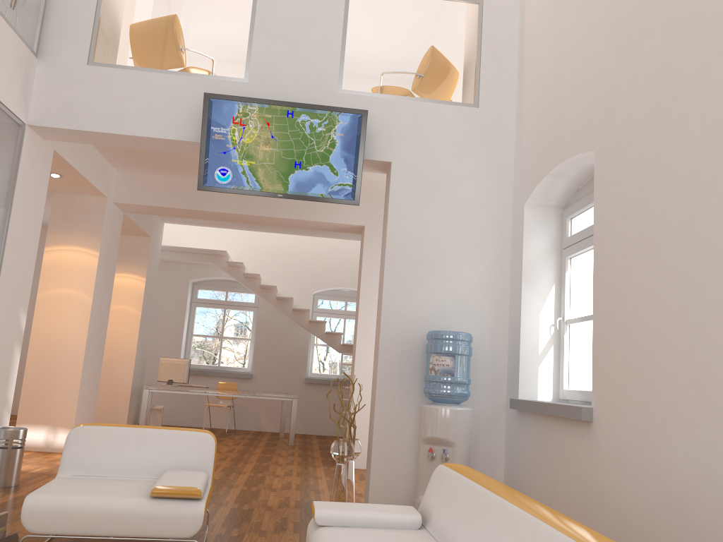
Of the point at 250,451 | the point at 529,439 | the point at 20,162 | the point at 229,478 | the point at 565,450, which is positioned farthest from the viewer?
the point at 250,451

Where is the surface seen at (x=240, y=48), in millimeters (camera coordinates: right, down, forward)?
(-1094, -2013, 5659)

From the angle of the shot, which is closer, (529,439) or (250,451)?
(529,439)

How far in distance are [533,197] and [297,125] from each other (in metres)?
2.07

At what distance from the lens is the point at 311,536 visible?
3.01 metres

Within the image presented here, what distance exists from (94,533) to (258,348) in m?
8.29

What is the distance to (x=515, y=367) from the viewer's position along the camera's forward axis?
5173 mm

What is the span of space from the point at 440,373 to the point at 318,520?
6.95ft

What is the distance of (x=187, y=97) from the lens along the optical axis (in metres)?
5.52

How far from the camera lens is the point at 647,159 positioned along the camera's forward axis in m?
3.37

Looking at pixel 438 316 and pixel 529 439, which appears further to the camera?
pixel 438 316

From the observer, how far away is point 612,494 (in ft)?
11.3

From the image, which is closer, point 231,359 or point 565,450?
point 565,450

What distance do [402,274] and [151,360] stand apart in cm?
736

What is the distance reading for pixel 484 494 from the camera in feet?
8.46

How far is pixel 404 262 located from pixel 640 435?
8.67ft

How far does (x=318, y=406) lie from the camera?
37.5ft

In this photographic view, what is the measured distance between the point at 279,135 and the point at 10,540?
3.47 m

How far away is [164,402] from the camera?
1120cm

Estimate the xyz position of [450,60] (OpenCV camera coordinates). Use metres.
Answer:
(0.83, -1.96, 5.83)

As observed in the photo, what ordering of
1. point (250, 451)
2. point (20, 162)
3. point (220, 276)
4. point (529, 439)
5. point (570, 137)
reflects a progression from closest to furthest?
point (570, 137)
point (529, 439)
point (20, 162)
point (250, 451)
point (220, 276)

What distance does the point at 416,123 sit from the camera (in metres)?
5.67

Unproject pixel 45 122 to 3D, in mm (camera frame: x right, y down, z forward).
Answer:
(-2706, -1273, 5363)
